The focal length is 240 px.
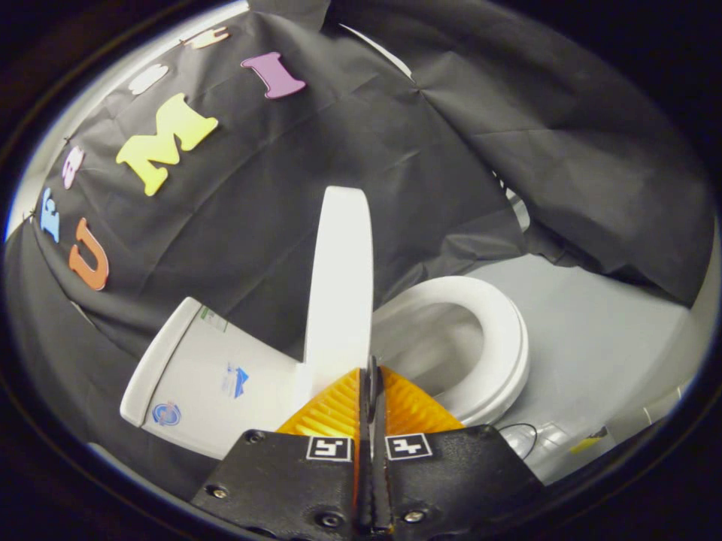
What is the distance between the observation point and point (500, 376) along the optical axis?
25.8cm

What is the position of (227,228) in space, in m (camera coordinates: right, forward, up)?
(-0.519, 0.826, 0.187)

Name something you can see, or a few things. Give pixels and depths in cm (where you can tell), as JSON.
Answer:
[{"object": "tank", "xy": [209, 375], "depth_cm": 33.4}, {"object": "bowl", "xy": [435, 353]}, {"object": "thin cable", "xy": [535, 435]}, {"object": "pale floor", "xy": [602, 338]}, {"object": "flat cover", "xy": [153, 361]}, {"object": "toilet lid", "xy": [339, 285]}]

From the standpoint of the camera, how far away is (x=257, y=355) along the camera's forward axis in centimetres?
49.2

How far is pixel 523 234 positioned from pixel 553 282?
0.382 meters

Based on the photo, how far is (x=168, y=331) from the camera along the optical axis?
12.75 inches

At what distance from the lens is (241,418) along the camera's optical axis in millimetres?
306

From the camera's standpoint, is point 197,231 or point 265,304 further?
point 265,304

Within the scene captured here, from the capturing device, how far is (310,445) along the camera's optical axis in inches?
2.42

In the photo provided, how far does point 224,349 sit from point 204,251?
0.589m

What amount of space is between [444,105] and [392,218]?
62.3 cm

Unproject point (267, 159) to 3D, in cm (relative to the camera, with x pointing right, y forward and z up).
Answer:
(-35.8, 78.0, 48.4)

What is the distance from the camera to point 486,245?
1.087m

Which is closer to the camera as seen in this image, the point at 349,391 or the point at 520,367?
the point at 349,391

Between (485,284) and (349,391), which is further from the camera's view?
(485,284)

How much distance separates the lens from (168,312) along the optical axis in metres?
0.801

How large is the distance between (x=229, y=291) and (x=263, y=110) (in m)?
0.877

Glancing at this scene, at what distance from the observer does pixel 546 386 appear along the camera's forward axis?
47.4cm
